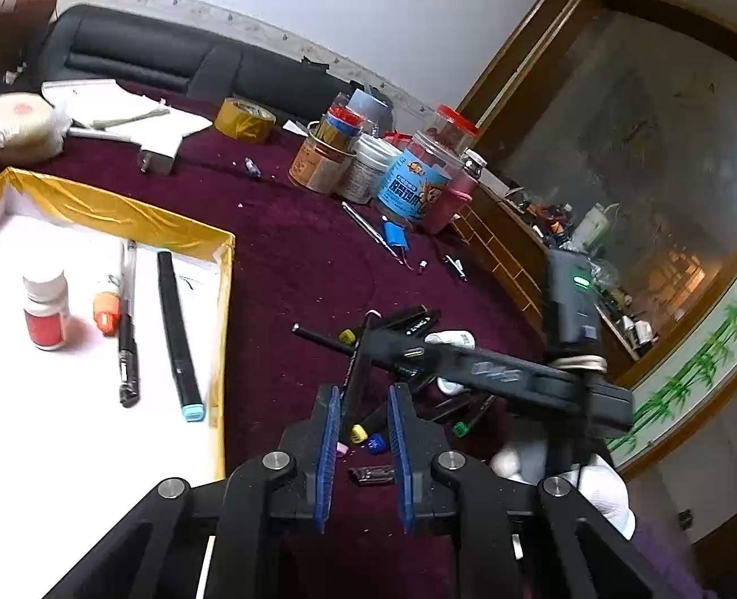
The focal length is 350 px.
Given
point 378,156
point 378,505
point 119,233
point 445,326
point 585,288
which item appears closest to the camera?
point 585,288

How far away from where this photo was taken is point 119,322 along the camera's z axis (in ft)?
0.589

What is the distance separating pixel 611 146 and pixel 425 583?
1.510m

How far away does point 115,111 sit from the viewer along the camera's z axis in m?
0.354

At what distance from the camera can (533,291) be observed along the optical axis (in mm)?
1059

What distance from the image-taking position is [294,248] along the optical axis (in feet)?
1.222

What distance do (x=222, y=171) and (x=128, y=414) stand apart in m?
0.354

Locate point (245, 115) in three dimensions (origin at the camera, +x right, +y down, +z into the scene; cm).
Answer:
(-20.4, -31.0, 49.9)

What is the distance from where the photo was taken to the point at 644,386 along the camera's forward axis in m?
0.857

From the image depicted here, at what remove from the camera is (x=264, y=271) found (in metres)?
0.316

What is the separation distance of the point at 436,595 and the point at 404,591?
0.087 ft

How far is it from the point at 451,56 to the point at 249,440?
198.8 centimetres

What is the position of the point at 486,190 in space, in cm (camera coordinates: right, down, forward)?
(48.5, -44.6, 132.0)

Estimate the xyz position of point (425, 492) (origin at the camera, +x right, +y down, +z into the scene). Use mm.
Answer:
(13, 44, 69)

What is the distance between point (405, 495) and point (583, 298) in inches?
6.54

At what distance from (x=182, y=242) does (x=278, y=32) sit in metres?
1.564

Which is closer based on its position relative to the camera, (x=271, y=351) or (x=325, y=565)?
(x=325, y=565)

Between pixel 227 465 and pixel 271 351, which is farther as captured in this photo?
pixel 271 351

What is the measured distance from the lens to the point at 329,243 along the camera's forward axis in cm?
42.2

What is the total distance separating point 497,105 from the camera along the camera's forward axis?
136.6 centimetres

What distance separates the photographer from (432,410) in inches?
11.46

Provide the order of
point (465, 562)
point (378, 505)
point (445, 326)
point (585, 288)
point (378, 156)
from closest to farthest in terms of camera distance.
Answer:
point (465, 562)
point (585, 288)
point (378, 505)
point (445, 326)
point (378, 156)

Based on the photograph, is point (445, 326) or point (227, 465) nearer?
point (227, 465)
